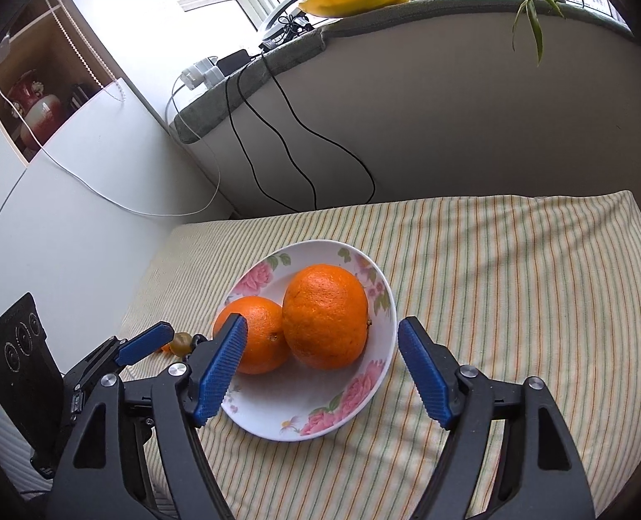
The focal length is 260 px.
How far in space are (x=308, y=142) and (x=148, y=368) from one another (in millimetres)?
461

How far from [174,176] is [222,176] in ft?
0.433

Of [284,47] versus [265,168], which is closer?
[284,47]

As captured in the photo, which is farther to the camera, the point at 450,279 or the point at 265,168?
the point at 265,168

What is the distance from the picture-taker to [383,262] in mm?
233

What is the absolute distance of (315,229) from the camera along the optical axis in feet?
0.994

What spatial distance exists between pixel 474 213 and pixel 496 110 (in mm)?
203

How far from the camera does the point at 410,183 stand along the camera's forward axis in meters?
0.439

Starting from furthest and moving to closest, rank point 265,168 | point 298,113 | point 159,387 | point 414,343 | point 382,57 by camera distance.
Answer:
point 265,168, point 298,113, point 382,57, point 414,343, point 159,387

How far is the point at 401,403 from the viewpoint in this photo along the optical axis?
15.5 cm

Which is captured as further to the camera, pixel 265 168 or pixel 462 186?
pixel 265 168

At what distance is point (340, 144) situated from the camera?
1.345ft

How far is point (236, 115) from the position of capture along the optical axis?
0.402 meters

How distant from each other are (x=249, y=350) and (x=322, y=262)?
10.5 cm

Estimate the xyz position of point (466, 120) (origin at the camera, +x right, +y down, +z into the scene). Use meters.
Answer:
(0.215, -0.202, 0.290)

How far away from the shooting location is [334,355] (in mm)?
147

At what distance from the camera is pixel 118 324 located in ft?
1.413

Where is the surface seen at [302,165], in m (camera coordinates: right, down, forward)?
(-0.034, -0.180, 0.463)

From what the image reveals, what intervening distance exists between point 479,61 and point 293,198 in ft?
1.500

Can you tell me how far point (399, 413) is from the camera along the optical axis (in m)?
0.151

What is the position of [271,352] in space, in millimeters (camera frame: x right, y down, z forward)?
(-36, 67, 174)

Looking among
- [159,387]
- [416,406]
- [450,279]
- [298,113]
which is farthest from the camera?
[298,113]

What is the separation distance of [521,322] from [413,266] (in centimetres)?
10.8
